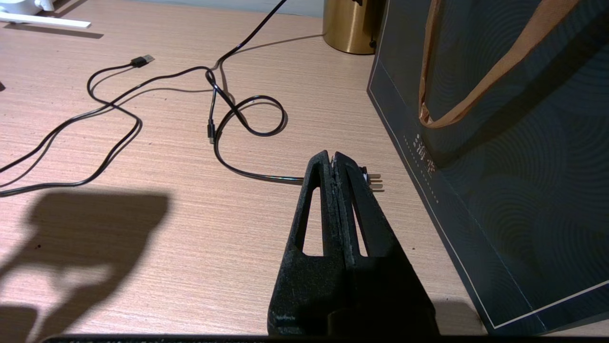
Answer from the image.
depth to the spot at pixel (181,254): 29 centimetres
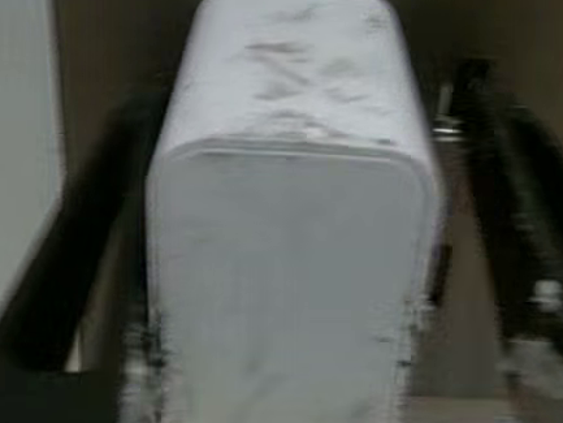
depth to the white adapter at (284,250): 9 centimetres
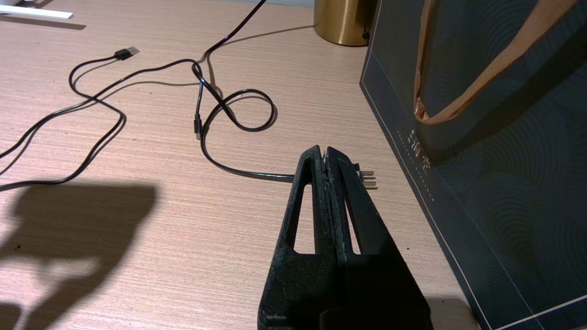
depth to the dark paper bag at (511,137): 20 centimetres
